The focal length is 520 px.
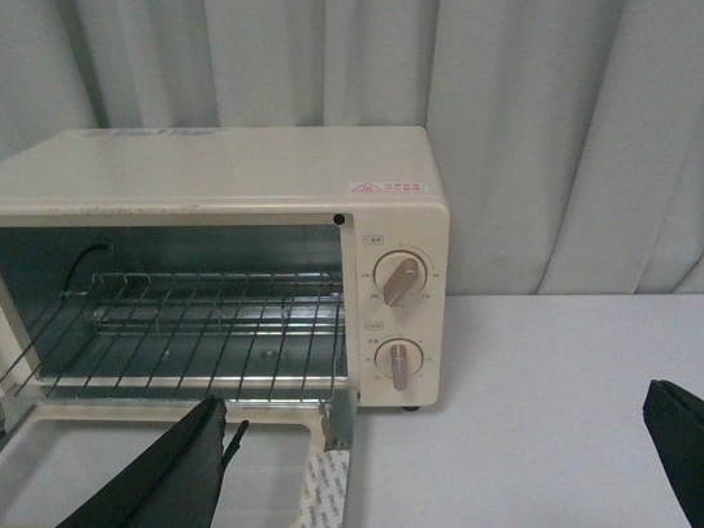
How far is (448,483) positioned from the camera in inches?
15.24

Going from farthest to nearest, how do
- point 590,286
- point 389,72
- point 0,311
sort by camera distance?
point 590,286 → point 389,72 → point 0,311

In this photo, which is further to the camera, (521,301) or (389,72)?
(521,301)

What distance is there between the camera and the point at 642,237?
0.54 m

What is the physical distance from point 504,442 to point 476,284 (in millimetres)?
227

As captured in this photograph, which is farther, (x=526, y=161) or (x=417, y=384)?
(x=526, y=161)

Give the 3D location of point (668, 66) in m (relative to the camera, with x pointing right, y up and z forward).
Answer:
(0.270, 0.168, 0.434)

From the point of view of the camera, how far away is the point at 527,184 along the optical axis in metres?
0.53

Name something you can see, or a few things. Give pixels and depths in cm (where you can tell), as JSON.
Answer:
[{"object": "oven", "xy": [216, 180]}, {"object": "lowered door", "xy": [138, 472], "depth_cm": 7.7}]

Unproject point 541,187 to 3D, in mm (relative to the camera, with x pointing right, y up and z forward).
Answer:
(198, 79, 534)

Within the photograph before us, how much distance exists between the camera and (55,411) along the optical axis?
430mm

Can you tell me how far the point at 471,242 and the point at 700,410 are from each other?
0.50 m

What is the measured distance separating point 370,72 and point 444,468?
352 millimetres

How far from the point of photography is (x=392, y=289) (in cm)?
34.6

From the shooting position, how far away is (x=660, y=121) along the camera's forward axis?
18.12 inches

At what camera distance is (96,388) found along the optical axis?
42.4cm

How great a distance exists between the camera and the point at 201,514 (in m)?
0.09

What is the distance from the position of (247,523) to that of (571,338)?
369mm
